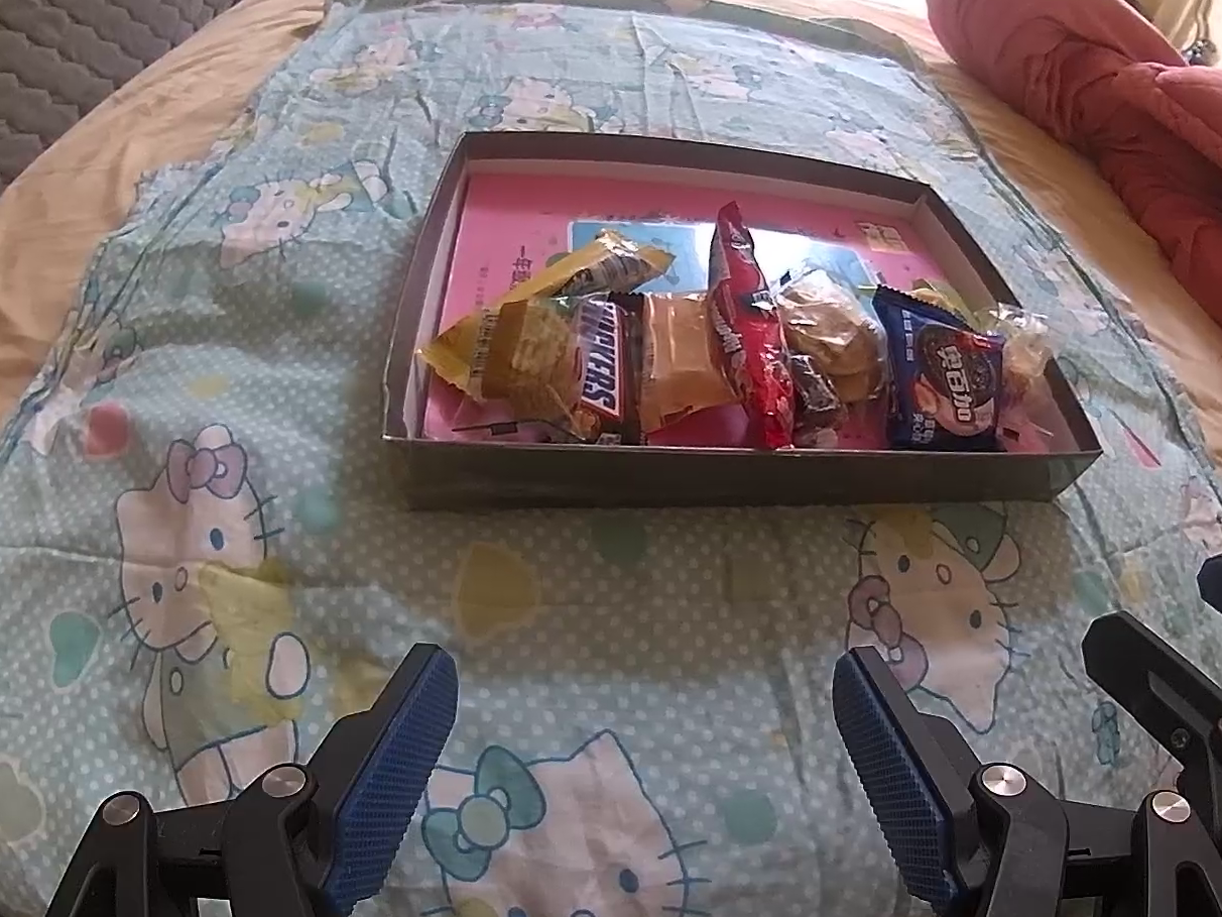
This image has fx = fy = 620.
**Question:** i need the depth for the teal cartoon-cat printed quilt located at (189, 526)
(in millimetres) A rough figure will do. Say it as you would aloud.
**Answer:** one hundred seventy millimetres

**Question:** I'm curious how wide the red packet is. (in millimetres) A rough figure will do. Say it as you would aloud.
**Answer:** twenty-five millimetres

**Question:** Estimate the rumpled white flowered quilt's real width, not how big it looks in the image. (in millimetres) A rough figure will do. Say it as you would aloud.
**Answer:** not visible

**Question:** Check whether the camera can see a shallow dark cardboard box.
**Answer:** yes

